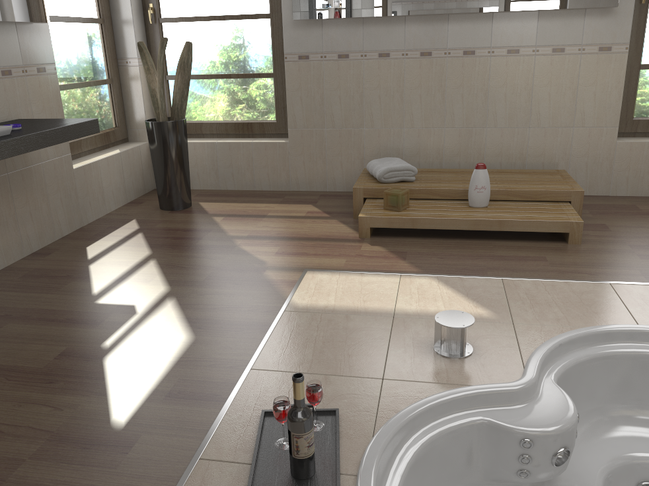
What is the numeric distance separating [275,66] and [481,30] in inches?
62.1

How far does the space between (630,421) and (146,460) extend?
189 cm

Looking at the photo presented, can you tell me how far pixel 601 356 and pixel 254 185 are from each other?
315 centimetres

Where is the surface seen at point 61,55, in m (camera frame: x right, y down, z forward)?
(-1.80, -1.28, 4.01)

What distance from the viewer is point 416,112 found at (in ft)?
14.4

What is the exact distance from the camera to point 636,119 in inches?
168

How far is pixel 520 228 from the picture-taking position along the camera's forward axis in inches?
133

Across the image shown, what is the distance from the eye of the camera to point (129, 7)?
4534 mm

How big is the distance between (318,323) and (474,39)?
2662mm

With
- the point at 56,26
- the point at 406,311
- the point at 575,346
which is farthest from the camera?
the point at 56,26

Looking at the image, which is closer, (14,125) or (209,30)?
(14,125)

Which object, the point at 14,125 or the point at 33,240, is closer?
the point at 14,125

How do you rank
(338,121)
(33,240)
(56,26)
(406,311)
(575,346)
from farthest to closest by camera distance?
(338,121), (56,26), (33,240), (406,311), (575,346)

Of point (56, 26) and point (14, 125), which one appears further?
point (56, 26)

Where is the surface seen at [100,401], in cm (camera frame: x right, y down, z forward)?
(-77, 54, 202)

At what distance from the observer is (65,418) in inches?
75.8

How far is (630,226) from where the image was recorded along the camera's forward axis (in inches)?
143

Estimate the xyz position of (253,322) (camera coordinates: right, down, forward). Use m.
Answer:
(-0.31, 0.35, 2.54)

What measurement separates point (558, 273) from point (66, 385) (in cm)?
230

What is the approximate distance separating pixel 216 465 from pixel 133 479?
23 centimetres

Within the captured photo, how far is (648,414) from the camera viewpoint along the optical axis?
238cm

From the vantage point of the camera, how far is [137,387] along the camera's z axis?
2.08 m

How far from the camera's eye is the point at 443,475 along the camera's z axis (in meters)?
1.94
